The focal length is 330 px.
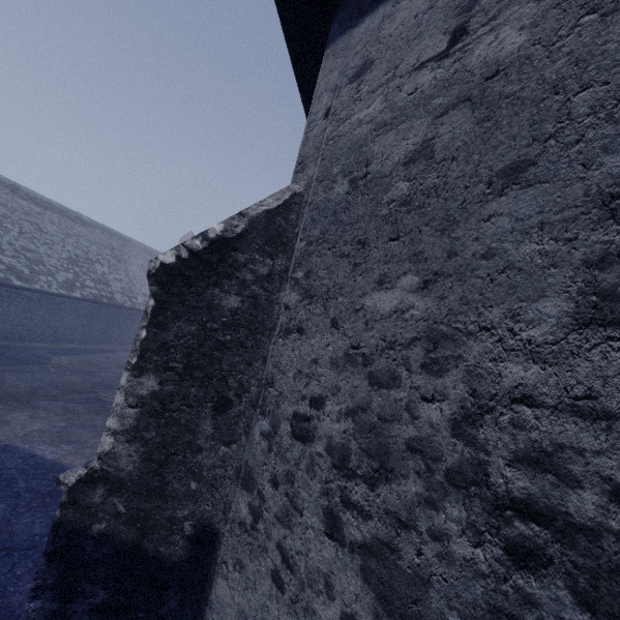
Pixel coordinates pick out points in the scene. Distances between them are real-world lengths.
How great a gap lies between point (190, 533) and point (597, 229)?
3.35 metres

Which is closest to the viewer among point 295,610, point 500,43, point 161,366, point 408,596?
point 408,596

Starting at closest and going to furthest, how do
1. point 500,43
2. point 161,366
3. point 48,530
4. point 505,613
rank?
1. point 505,613
2. point 500,43
3. point 161,366
4. point 48,530

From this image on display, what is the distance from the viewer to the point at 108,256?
2625 centimetres

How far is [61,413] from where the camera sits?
31.6 feet

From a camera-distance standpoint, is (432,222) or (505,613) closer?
(505,613)

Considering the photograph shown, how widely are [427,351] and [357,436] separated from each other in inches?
25.6

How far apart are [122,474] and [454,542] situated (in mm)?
2539

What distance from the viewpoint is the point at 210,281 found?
2875 millimetres

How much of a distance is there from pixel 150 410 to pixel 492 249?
274 cm

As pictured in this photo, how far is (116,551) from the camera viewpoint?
2.69 metres

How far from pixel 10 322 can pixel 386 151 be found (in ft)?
70.8

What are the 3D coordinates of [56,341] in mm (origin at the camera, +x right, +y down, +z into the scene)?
(-14963, 1800, 19616)

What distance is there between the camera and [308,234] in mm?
2799

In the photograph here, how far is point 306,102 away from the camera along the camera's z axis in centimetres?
497

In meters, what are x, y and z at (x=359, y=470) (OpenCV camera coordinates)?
(0.28, 0.89, 1.86)

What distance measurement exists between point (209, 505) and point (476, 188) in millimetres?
3028

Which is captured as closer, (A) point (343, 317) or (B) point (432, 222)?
(B) point (432, 222)

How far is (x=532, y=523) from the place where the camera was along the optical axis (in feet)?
4.06

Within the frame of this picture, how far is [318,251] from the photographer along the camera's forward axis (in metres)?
2.64

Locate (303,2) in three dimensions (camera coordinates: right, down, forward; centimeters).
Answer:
(-7, -335, 353)

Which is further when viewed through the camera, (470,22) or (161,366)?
(161,366)

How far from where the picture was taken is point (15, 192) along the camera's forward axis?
21120mm
